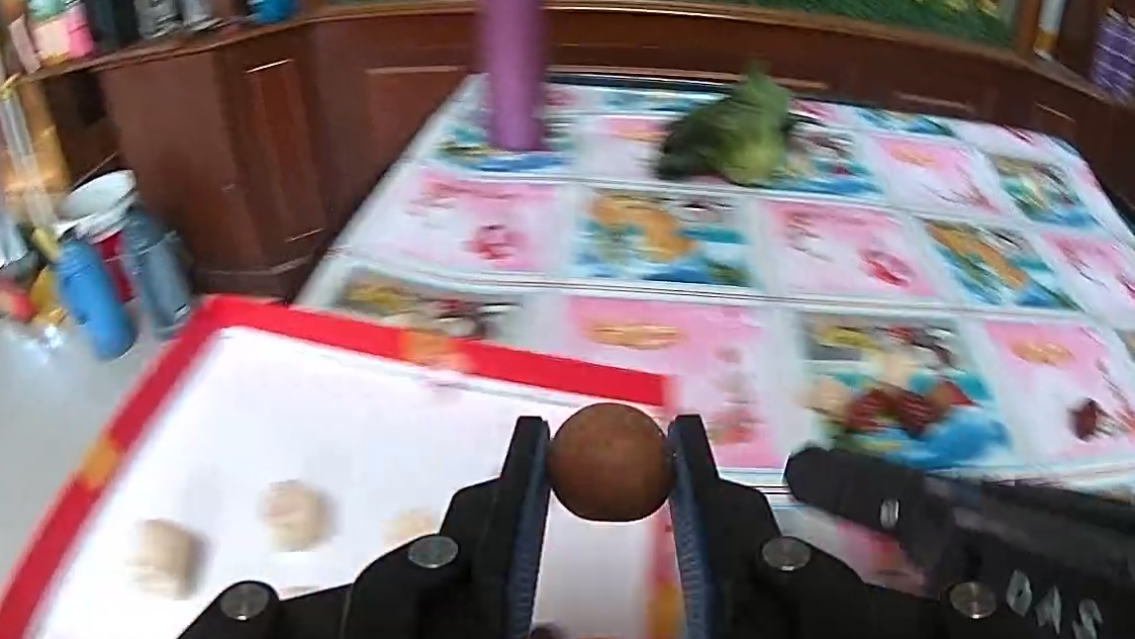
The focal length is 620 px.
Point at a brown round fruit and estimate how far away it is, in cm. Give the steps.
Location: (607, 455)
Opposite edges: (608, 403), (608, 521)
Size in the image = 521 − 403 = 118 px
Real size ≈ 2.2 cm
Distance = focal length × real size ÷ size in the image = 620 × 2.2 ÷ 118 = 11.6 cm
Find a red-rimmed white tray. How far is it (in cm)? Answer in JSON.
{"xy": [388, 419], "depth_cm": 28.6}
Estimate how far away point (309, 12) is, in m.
1.24
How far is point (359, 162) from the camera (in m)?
1.47
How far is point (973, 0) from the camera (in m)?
1.23
